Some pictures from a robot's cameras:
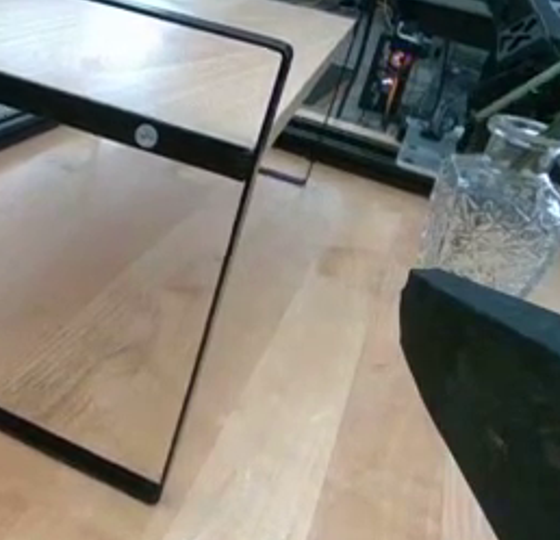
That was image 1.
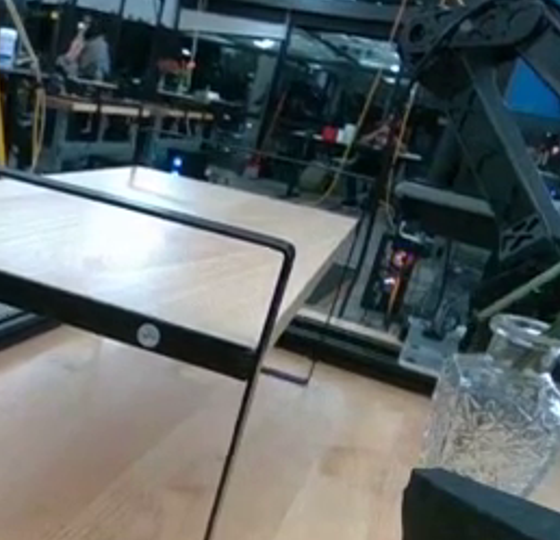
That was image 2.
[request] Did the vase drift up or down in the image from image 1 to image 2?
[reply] down
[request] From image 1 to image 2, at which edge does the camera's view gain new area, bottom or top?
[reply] top
